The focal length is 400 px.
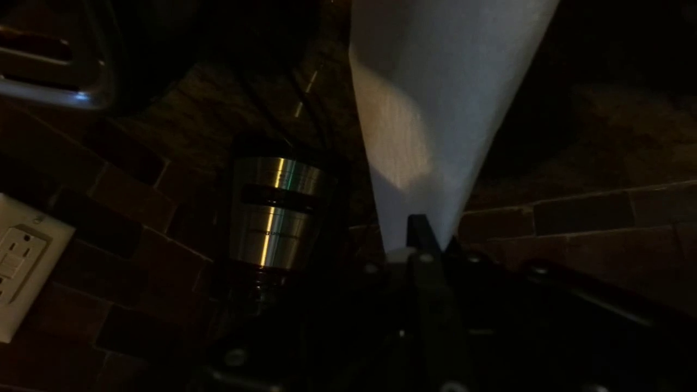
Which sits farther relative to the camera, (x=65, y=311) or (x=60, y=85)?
(x=65, y=311)

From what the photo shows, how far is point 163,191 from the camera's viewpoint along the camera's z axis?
0.509 metres

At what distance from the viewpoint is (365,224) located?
607 mm

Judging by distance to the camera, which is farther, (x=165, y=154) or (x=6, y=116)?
(x=165, y=154)

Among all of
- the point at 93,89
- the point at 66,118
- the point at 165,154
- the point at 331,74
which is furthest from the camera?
the point at 165,154

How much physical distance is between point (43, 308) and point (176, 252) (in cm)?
14.8

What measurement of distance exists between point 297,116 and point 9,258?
31.0 centimetres

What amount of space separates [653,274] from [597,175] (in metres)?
0.117

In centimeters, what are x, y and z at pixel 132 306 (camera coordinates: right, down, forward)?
(-26.5, 13.3, 48.3)

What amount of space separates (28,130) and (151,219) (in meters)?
0.154

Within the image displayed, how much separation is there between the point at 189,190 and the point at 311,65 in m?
0.280

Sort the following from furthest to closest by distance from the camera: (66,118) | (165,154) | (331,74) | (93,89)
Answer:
(165,154) → (66,118) → (331,74) → (93,89)

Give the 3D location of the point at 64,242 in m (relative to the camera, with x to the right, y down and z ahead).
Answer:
(-0.304, 0.047, 0.423)

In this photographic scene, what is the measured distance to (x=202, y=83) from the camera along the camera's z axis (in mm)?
384

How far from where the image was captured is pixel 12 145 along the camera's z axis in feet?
1.291

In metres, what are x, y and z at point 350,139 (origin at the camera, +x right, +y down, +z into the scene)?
(-0.001, -0.063, 0.434)

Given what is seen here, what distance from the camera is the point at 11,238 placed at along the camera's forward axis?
386mm

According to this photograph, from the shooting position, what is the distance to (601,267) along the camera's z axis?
0.450m

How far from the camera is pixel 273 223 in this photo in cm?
41.8

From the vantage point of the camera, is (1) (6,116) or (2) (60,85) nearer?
(2) (60,85)

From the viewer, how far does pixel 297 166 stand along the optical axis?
1.419 ft

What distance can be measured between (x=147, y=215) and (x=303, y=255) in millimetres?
213

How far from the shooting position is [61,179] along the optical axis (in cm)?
42.5
